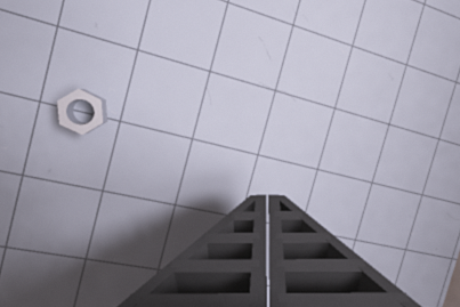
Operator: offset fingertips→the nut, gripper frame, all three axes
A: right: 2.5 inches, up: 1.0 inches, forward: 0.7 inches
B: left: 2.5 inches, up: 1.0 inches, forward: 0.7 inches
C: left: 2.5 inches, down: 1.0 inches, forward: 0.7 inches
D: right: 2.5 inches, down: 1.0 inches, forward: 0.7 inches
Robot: B
